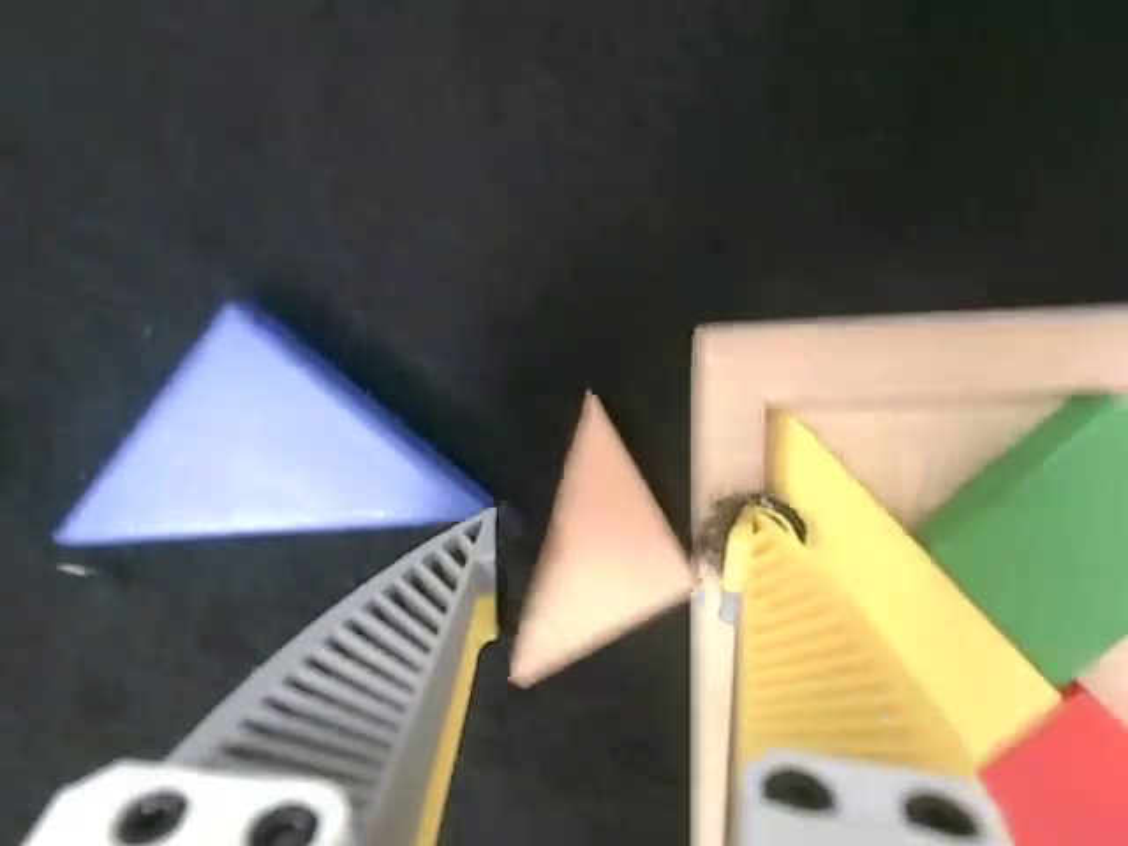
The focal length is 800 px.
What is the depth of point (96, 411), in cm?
12.0
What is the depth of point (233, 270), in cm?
11.2
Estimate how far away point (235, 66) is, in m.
0.103
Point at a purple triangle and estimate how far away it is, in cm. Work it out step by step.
Position in the image: (267, 441)
Edge pixels: (261, 316), (273, 532)
Apparent size = √((273 - 261)² + (532 - 316)²) = 216 px
Actual size ≈ 3.2 cm
Depth = focal length × actual size / apparent size = 800 × 3.2 / 216 = 11.9 cm
